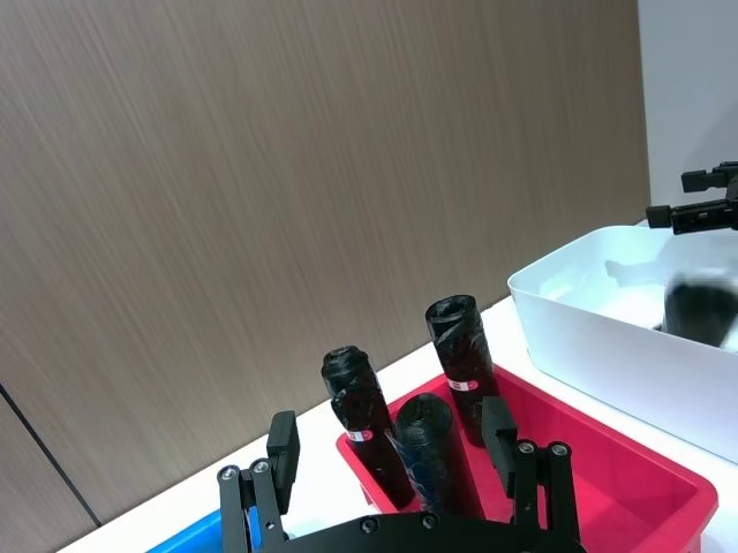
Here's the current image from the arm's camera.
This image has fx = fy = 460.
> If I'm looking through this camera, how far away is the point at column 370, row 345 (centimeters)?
63.4 centimeters
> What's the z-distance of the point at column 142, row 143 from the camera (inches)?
18.2 inches
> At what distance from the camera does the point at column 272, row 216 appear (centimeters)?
53.8 centimeters
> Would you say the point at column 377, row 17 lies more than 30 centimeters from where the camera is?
yes
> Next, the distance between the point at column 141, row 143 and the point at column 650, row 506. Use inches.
21.6 inches
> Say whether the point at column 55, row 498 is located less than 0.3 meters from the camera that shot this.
no
